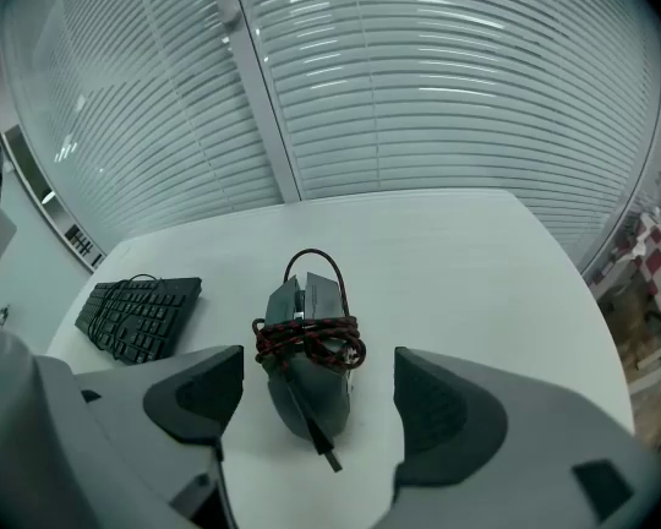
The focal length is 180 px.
Prompt: The spot at pixel (381,148) or the white table at pixel (470,261): which one is nearer the camera?
Response: The white table at pixel (470,261), it seems.

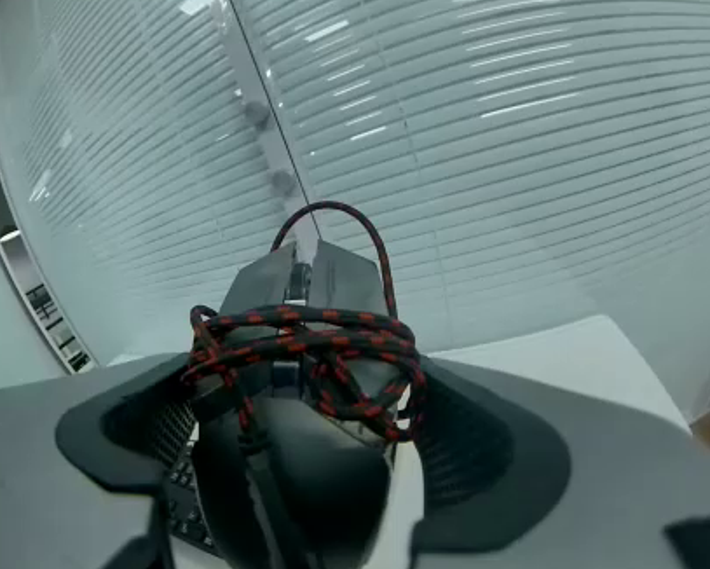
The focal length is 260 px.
Prompt: The spot at pixel (421,306) or the spot at pixel (510,187): which one is nearer the camera?
Response: The spot at pixel (510,187), it seems.

